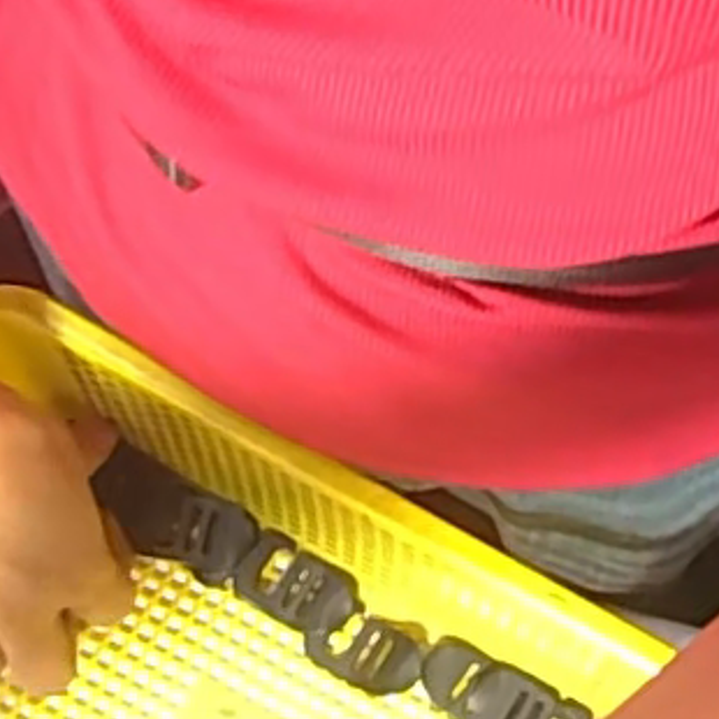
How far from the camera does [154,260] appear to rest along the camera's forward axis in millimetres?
341

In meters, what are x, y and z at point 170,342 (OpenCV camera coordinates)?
(-0.053, -0.005, 0.372)

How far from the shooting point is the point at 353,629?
18.19 inches

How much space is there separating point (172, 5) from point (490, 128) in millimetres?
67

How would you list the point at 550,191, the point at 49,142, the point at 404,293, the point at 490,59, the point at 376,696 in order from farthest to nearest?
the point at 376,696 > the point at 49,142 > the point at 404,293 > the point at 550,191 > the point at 490,59

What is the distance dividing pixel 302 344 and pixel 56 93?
0.284 ft

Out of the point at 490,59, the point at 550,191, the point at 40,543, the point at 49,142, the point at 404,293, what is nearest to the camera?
the point at 490,59

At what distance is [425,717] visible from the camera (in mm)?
456

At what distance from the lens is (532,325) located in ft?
1.01

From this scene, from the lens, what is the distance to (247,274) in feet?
1.07

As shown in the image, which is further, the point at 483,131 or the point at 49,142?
the point at 49,142

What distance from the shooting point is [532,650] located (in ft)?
1.57

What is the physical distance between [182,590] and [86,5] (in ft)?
0.80

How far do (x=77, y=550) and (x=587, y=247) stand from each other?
0.20m

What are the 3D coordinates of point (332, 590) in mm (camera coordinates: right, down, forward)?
(-9, 83, 464)

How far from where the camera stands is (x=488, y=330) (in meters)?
0.31

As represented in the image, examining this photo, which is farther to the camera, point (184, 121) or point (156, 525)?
point (156, 525)

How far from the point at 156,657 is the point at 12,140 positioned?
19.7cm

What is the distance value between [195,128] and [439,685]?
0.24 m

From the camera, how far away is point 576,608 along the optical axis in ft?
1.22

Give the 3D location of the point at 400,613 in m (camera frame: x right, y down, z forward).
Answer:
(0.015, 0.092, 0.468)

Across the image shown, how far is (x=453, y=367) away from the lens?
0.32 meters

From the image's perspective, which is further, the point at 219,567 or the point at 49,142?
the point at 219,567
